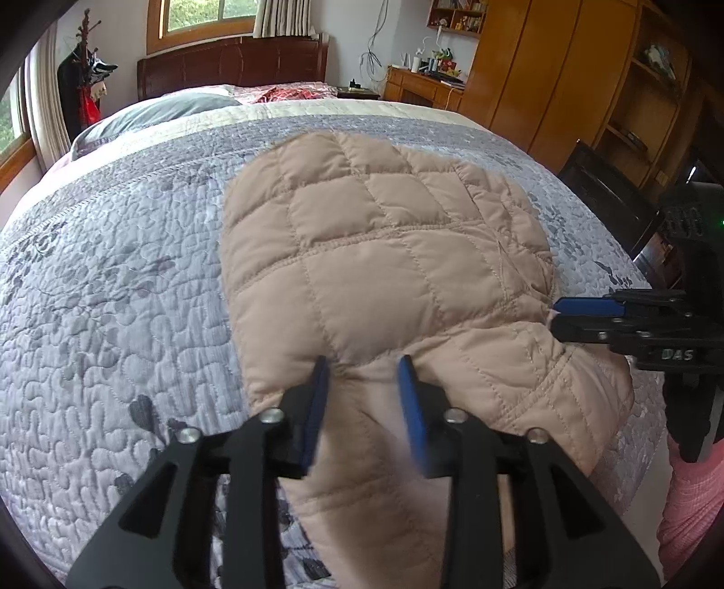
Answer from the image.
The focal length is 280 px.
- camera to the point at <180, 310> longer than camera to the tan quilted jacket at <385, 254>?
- Yes
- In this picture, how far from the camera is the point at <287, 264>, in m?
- About 0.145 metres.
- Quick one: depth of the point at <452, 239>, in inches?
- The camera is 6.7 inches from the point at <452, 239>.
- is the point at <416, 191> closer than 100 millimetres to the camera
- No
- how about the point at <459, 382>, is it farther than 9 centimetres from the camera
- Yes
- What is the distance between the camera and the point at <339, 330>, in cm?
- It's roughly 13.3 centimetres from the lens.
